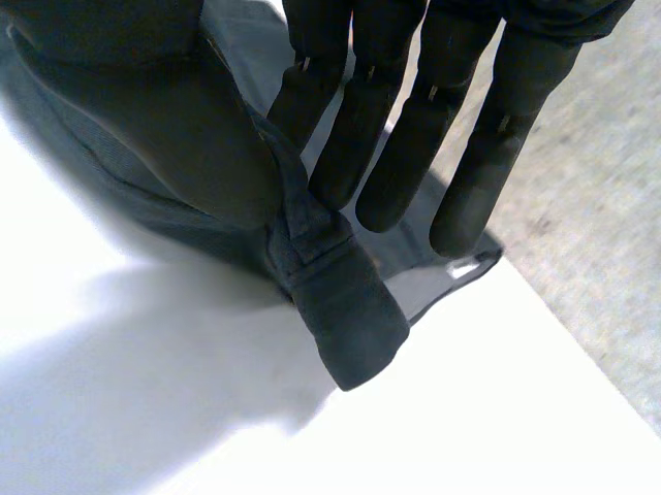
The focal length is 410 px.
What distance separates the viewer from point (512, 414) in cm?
37.6

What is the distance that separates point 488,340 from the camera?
419mm

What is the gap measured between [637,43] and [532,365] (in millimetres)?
415

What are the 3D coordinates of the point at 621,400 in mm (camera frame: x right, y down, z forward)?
(388, 207, 531)

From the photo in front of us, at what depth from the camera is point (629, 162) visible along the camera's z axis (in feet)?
1.675

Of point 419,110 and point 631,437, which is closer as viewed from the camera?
point 419,110

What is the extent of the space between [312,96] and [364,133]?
22mm

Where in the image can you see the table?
(156, 414)

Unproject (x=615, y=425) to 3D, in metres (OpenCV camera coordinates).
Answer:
(0.341, 0.215, 0.476)

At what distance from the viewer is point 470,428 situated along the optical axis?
0.342m

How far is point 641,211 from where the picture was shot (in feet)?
1.665

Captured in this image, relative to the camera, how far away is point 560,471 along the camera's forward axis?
369 mm

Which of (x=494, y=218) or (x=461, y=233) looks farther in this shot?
(x=494, y=218)

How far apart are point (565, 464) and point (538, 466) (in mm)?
43

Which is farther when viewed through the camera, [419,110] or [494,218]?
[494,218]

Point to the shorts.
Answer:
(346, 310)

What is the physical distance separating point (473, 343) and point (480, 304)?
6.6 cm

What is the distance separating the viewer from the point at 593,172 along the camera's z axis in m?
0.534

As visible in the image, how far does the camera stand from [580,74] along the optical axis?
1.741 feet
